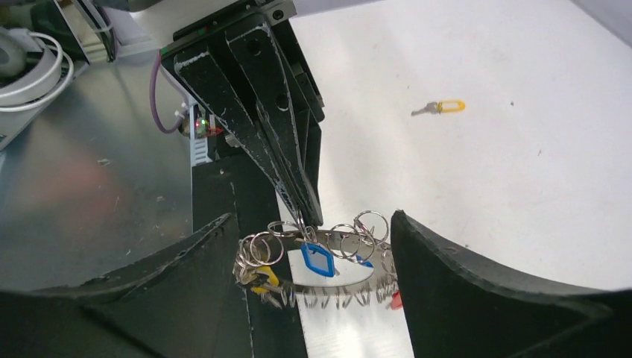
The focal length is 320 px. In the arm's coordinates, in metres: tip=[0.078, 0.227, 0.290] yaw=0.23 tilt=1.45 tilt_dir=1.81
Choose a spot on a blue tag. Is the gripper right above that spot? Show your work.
Blue tag: at (317, 256)
Going straight down, the gripper lands at: (323, 267)
Offset right in the image: about -0.004 m
Offset up in the image: about 0.006 m
Image right, in the arm's axes = (cos(yaw), sin(yaw)) = (cos(0.23), sin(0.23)) = (0.974, 0.228)
Image up, in the arm's axes = (-sin(yaw), cos(yaw)) = (-0.228, 0.974)
Move = offset right * image right + offset up * image up = -0.004 * (0.974, 0.228) + 0.006 * (-0.228, 0.974) = (-0.005, 0.005) m
Target = tip + move = (0.078, 0.227) + (-0.005, 0.005) = (0.073, 0.232) m
Distance to move = sqrt((-0.005)^2 + 0.005^2) = 0.007 m
Lined up (within 0.02 m)? 0.007 < 0.02, so yes
